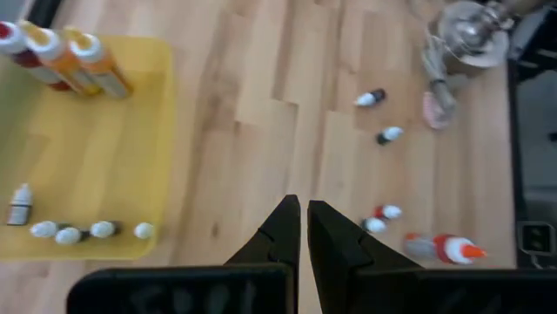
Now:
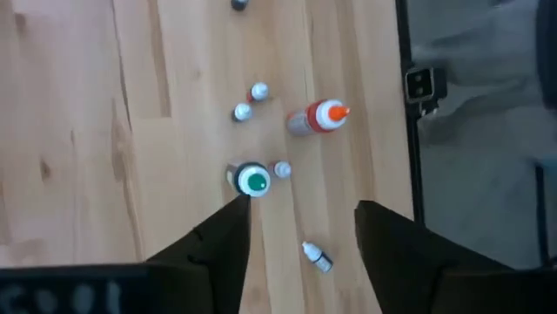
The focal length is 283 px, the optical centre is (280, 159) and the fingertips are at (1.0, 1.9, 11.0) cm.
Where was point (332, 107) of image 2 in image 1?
[466, 245]
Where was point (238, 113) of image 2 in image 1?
[373, 226]
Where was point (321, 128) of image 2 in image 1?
[450, 260]
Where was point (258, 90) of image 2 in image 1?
[392, 211]
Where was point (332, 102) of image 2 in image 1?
[463, 240]
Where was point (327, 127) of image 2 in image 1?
[457, 261]
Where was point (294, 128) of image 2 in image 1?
[414, 250]
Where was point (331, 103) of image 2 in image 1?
[462, 240]
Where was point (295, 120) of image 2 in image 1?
[417, 244]
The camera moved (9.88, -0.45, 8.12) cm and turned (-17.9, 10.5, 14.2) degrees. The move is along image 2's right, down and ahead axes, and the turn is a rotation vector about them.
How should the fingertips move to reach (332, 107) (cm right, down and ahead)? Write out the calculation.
Match in image 1: (466, 245)
Lens distortion: small
With the camera's turn undone = (466, 245) rotated by (17.9, -10.5, -14.2) degrees = (399, 115)
Parallax in x = 399 - 332 = 67 px
Pixels from centre = 399 - 280 = 119 px
Depth = (focal length * move right - pixels from centre * move ahead) / parallax = (283 * 9.88 - 119 * 8.12) / 67 = (2796.04 - 966.28) / 67 = 1829.76 / 67 = 27.3 cm
Right of the camera = (x - centre x) * depth / focal length = (332 - 280) * 27.3 / 283 = 5.0 cm
Down from the camera = (y - centre y) * depth / focal length = (107 - 159) * 27.3 / 283 = -5.0 cm
From the fingertips = (right, down, depth) - fingertips = (5.0, -5.0, 27.3) - (1.0, 1.9, 11.0) = (4.0, -6.9, 16.3) cm
Would closing now pinch that exact spot? no
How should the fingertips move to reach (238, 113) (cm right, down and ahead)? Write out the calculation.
Match in image 1: (373, 226)
Lens distortion: small
With the camera's turn undone = (373, 226) rotated by (17.9, -10.5, -14.2) degrees = (320, 119)
Parallax in x = 320 - 238 = 82 px
Pixels from centre = 320 - 280 = 40 px
Depth = (focal length * move right - pixels from centre * move ahead) / parallax = (283 * 9.88 - 40 * 8.12) / 82 = (2796.04 - 324.8) / 82 = 2471.24 / 82 = 30.1 cm
Right of the camera = (x - centre x) * depth / focal length = (238 - 280) * 30.1 / 283 = -4.5 cm
Down from the camera = (y - centre y) * depth / focal length = (113 - 159) * 30.1 / 283 = -4.9 cm
From the fingertips = (right, down, depth) - fingertips = (-4.5, -4.9, 30.1) - (1.0, 1.9, 11.0) = (-5.5, -6.8, 19.1) cm
Would closing now pinch that exact spot? no
